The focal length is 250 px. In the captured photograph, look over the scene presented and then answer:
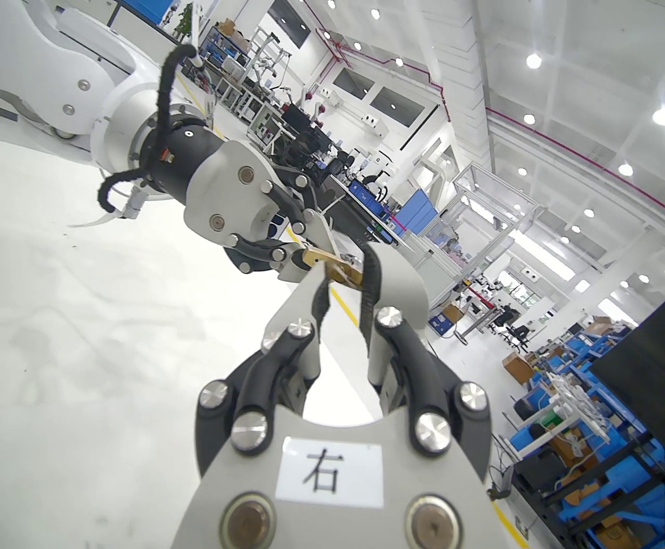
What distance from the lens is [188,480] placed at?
203mm

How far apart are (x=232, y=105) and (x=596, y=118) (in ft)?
22.731

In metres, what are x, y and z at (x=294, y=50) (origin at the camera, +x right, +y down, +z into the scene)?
(-1.068, -5.622, 6.253)

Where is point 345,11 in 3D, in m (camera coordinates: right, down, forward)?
(0.231, -5.610, 5.158)

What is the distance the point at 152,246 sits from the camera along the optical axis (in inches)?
15.05

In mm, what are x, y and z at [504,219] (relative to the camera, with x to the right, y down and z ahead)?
(2042, -530, 2921)

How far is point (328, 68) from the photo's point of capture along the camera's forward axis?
696.5cm

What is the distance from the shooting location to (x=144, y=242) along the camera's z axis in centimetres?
37.7

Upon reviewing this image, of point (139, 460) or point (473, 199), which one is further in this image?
point (473, 199)

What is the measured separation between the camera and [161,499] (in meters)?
0.181

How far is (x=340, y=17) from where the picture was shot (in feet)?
17.995

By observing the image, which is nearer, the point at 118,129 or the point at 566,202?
the point at 118,129

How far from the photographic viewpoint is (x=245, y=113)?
234.16 inches

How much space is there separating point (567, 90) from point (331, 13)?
17.628 feet

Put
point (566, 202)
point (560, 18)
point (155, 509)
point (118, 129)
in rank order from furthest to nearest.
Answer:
1. point (566, 202)
2. point (560, 18)
3. point (155, 509)
4. point (118, 129)

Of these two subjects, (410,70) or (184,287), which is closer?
(184,287)

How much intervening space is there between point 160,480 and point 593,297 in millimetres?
7614

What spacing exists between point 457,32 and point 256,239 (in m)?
5.129

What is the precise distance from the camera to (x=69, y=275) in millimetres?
265

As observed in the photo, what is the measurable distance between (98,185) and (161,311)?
0.285 m

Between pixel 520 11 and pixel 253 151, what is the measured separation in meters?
4.839

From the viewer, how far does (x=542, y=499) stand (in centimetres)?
155.6

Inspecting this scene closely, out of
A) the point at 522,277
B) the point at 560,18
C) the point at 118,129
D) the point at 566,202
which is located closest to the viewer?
the point at 118,129
